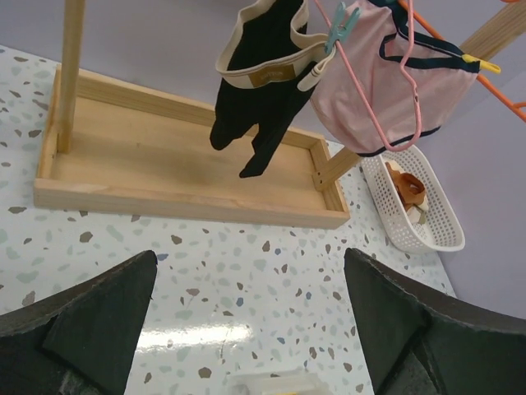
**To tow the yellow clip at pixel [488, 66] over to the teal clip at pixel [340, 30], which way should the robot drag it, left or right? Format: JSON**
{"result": "left"}

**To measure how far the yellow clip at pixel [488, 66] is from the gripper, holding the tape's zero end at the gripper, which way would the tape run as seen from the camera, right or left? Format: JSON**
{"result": "right"}

